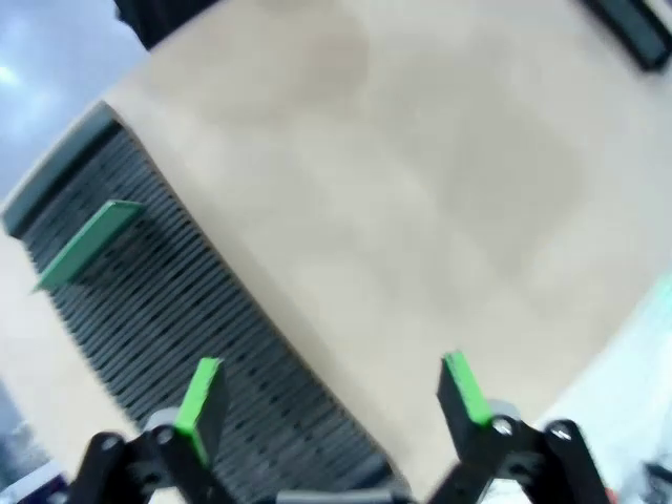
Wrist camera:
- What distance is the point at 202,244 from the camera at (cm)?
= 33.4
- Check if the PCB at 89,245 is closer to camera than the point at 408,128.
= Yep
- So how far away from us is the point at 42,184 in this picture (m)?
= 0.309
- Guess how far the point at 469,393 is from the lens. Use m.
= 0.109
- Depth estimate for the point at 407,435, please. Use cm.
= 34.9
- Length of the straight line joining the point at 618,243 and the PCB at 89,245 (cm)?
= 56.9
